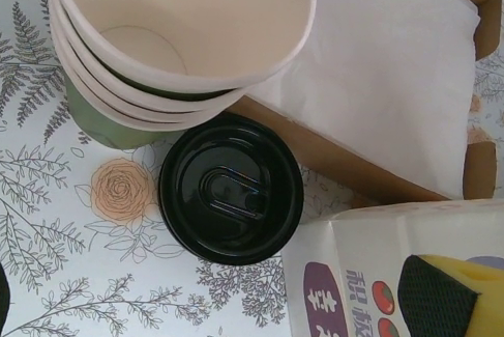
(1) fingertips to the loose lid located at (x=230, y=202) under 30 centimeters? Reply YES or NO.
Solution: YES
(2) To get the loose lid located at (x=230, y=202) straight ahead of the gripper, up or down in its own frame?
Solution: down
